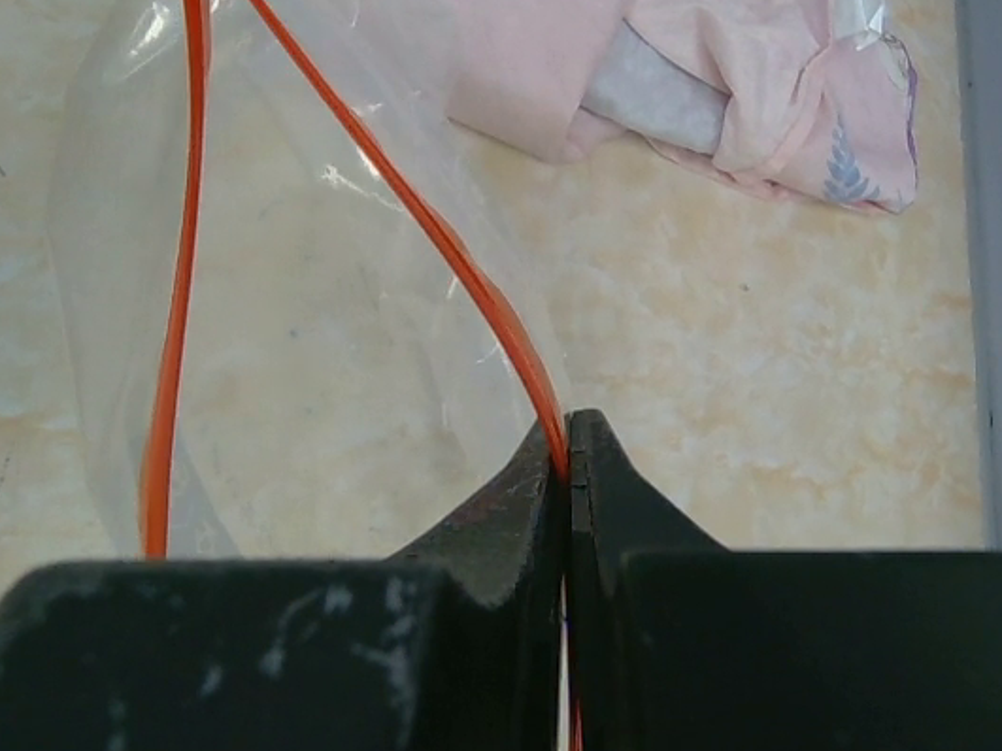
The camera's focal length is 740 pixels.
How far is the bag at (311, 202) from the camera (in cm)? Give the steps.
Physical span ≈ 18.1 cm
Edges: (52, 244), (473, 176)
Apparent span = √((473 − 52)² + (244 − 176)²) = 426 px
Depth = focal length × physical span / apparent span = 740 × 18.1 / 426 = 31.4 cm
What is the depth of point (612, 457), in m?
0.111
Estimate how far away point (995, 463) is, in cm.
48.5
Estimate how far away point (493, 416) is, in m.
0.353
